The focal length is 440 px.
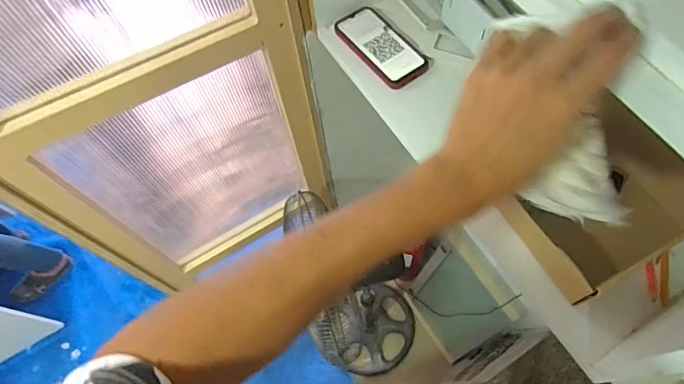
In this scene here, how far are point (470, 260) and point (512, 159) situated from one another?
4.554 feet

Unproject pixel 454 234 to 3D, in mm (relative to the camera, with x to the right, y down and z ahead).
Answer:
(432, 164, 1614)

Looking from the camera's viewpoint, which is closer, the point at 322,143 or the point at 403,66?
the point at 403,66

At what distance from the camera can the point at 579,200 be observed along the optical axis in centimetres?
30.7

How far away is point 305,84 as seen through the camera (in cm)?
90.9

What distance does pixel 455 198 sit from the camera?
0.28 m

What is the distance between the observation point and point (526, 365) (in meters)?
1.06

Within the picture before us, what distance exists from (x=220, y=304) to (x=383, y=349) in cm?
186.9

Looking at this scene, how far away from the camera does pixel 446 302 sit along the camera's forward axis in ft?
6.41

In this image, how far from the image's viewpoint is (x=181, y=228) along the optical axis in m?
1.11

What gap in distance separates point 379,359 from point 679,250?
1.59 metres

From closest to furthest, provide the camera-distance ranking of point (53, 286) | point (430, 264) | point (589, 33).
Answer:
point (589, 33), point (430, 264), point (53, 286)

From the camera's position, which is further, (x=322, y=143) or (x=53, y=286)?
(x=53, y=286)

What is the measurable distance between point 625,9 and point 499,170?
0.404ft

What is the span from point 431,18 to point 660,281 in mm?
548

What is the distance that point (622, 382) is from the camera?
18.42 inches

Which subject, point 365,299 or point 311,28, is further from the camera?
point 365,299

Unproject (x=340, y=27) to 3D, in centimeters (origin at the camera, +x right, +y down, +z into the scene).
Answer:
(0.2, -27.5, 75.4)

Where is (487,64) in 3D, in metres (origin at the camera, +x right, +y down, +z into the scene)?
(0.097, -0.083, 0.281)

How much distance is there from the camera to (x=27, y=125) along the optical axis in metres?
0.68

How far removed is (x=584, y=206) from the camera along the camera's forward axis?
0.31 m

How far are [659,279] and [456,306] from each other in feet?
4.80

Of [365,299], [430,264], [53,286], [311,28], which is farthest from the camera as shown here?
[53,286]
